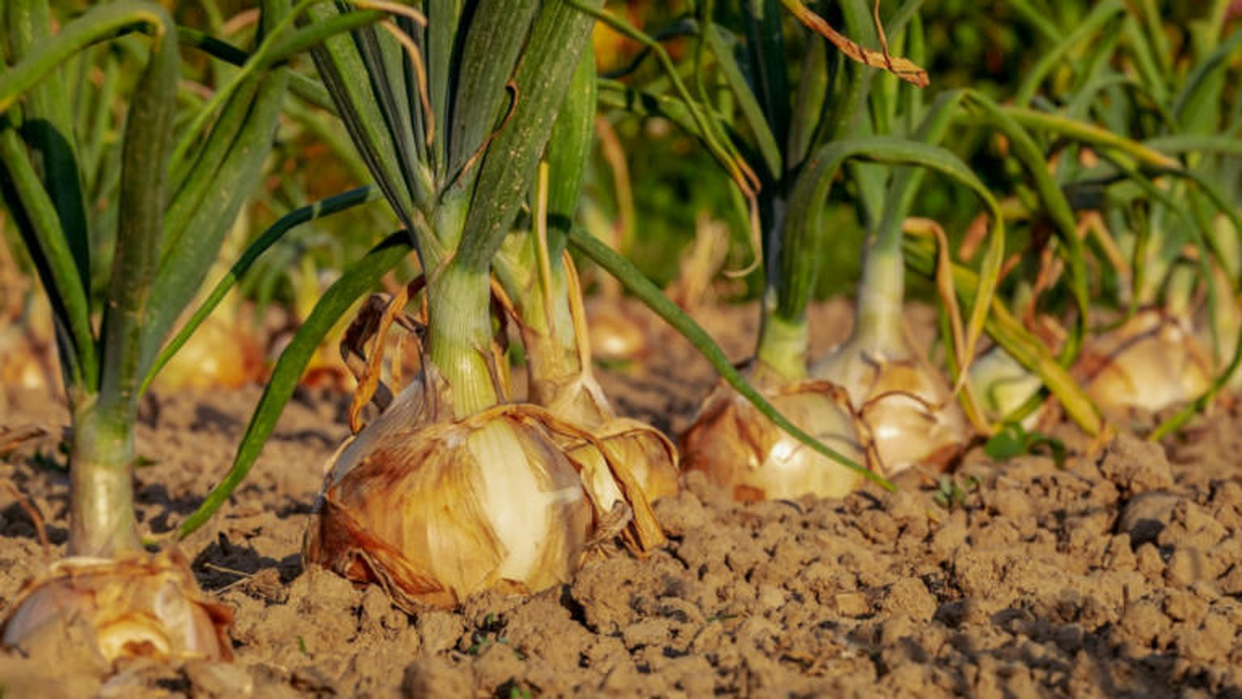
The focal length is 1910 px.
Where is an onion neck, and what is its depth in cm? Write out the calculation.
Position in the image: (102, 484)
Edges: (92, 398), (104, 557)
Apparent span = sqrt((104 - 92)^2 + (557 - 398)^2) = 159 px
True span ≈ 4.8 cm
Depth = focal length * true span / apparent span = 1910 * 4.8 / 159 = 57.7 cm
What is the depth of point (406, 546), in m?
0.65
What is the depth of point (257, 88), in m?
0.57
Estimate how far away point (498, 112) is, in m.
0.66
